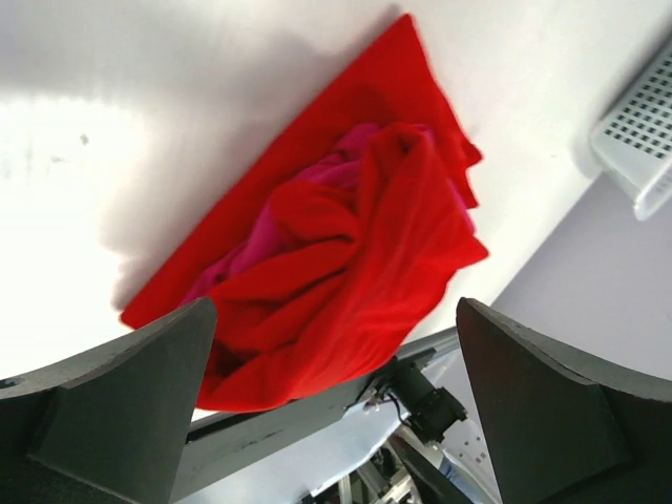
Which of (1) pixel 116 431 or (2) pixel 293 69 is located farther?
(2) pixel 293 69

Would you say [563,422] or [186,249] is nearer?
[563,422]

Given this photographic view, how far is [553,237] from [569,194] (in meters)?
0.155

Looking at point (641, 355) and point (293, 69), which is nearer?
point (293, 69)

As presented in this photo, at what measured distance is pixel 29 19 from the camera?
0.138m

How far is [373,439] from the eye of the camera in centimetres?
102.0

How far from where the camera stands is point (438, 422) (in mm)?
648

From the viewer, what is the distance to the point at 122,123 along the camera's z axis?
17.7cm

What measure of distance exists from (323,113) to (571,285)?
76.4 centimetres

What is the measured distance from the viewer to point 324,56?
218mm

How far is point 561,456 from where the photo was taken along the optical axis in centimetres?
8.0

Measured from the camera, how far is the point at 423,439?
0.653m

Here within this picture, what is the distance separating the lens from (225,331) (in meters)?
0.228

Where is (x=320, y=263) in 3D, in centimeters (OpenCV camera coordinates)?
(-0.5, 0.0, 21.6)

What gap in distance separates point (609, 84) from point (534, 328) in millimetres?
529

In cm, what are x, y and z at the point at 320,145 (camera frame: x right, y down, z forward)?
(-0.5, -6.9, 24.4)

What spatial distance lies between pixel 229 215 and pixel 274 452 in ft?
1.508

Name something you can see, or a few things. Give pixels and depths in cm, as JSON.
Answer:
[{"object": "white lattice basket", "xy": [641, 137], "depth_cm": 49.0}]
